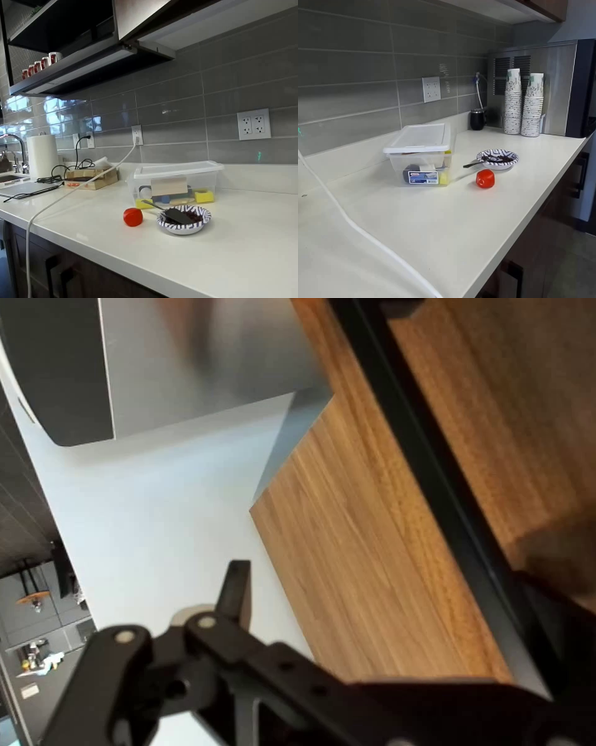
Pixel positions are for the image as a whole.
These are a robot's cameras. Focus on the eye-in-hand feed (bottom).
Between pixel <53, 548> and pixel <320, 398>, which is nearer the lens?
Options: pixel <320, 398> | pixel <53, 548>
pixel <320, 398>
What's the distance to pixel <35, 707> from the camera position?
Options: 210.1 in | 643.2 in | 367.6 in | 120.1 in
210.1 in
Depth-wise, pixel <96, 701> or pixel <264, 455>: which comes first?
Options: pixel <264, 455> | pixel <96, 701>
pixel <96, 701>
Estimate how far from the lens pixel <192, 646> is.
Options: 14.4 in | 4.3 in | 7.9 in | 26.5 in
4.3 in
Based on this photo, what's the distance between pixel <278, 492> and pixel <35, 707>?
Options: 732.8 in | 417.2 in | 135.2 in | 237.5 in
237.5 in
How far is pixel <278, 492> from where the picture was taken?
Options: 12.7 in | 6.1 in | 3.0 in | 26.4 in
26.4 in
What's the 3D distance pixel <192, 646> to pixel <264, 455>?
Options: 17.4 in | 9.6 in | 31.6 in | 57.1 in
31.6 in
